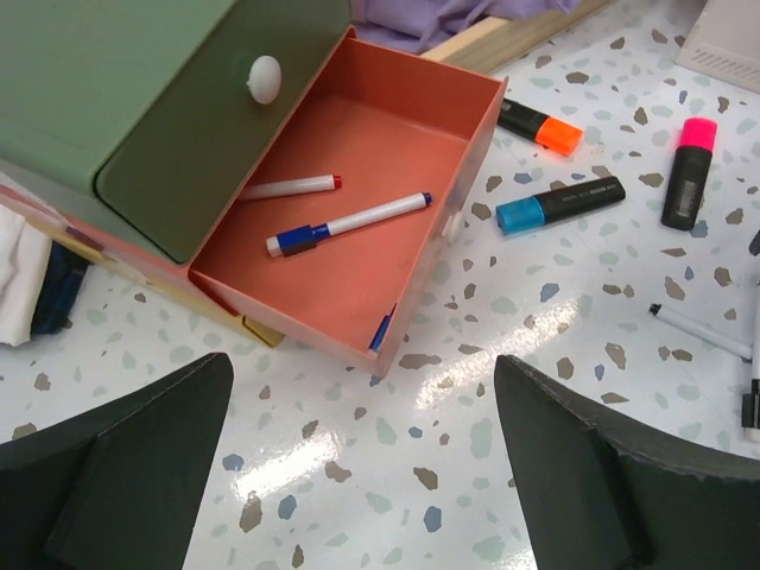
If the orange highlighter at (520, 119) slid straight toward the gripper, which way would it move across this image, right or left?
=> left
If the orange highlighter at (520, 119) were nudged slightly to the right from the camera's view, would the orange highlighter at (520, 119) and the pink highlighter at (690, 171) end up further apart or closer together?
=> closer together
From the camera's view, if the gripper moved a little rightward, would the space between it and the pink highlighter at (690, 171) get smaller or larger?
=> smaller
